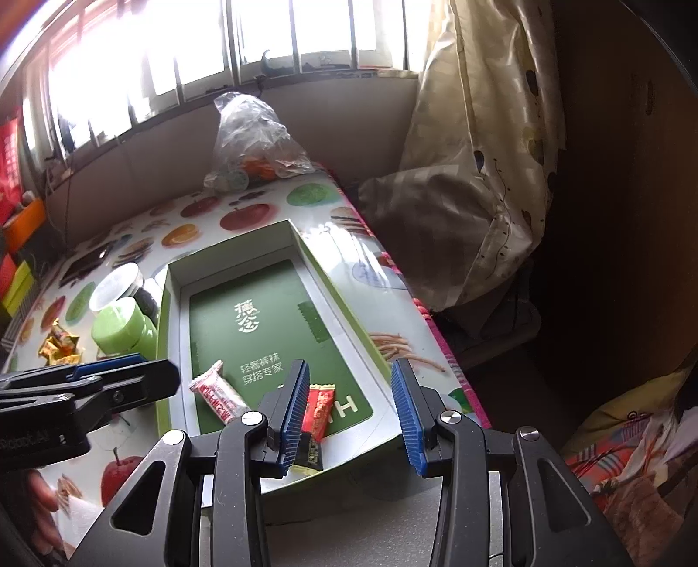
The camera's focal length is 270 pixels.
I'd like the distance from the camera to pixel (557, 229). Use millimetres. No need to be exact. Just the number.
Answer: 489
I'd like the distance from the camera to pixel (431, 383). Use millimetres. No need to be exact. Just the number.
Answer: 171
I'd like the distance from the camera to pixel (511, 122). Use millimetres. No need to be exact. Just the number.
Answer: 361
I'd like the distance from the camera to pixel (359, 315). Use millimetres. No need to be exact. Just the number.
Answer: 219
